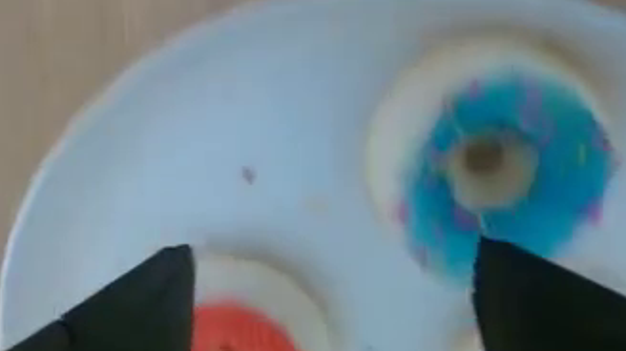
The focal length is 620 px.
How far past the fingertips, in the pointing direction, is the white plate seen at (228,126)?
~4.4cm
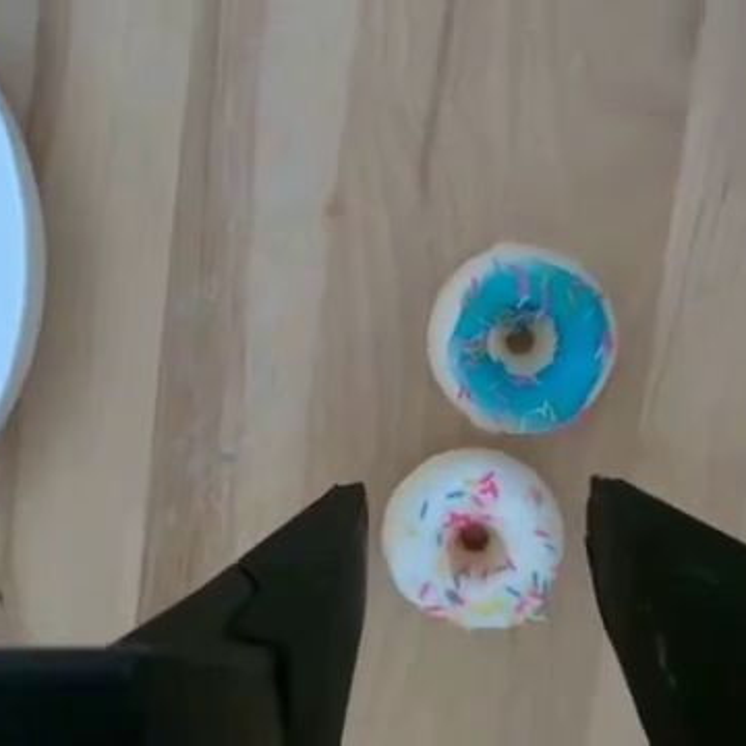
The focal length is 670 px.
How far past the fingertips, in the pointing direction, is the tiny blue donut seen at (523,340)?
~8.2cm
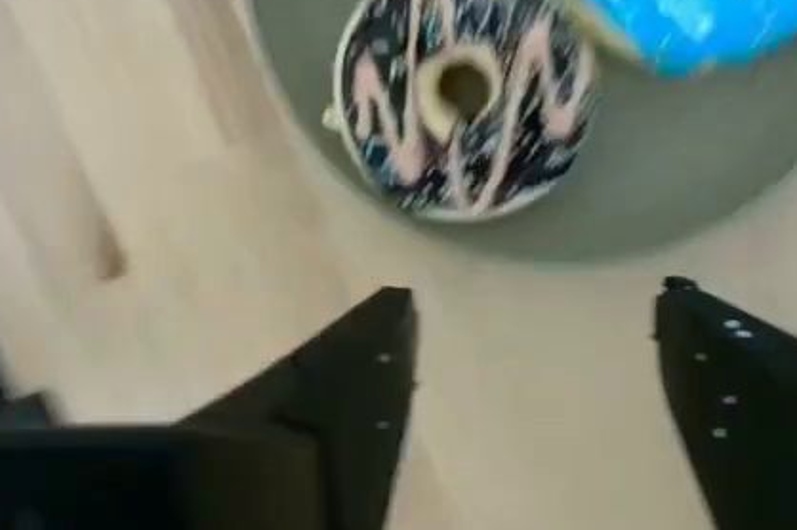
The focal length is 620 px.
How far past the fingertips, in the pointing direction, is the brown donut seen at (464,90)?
~9.0cm
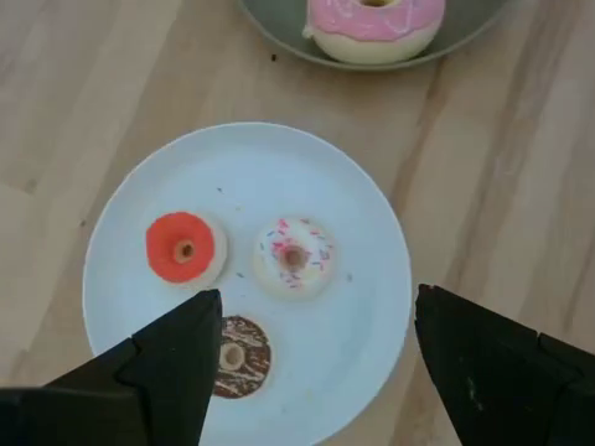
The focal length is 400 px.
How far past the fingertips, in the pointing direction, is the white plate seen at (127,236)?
~14.7cm
